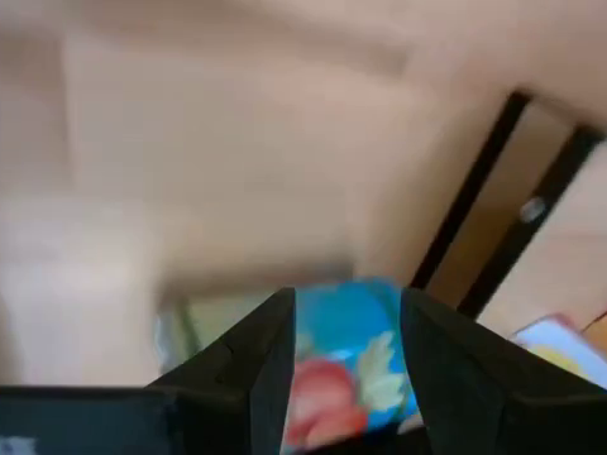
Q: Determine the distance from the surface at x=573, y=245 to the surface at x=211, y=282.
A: 16 cm
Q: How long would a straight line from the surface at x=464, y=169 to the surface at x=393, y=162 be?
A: 4 cm
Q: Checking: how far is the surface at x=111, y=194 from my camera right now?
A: 13 cm
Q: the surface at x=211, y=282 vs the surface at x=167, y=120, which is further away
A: the surface at x=211, y=282
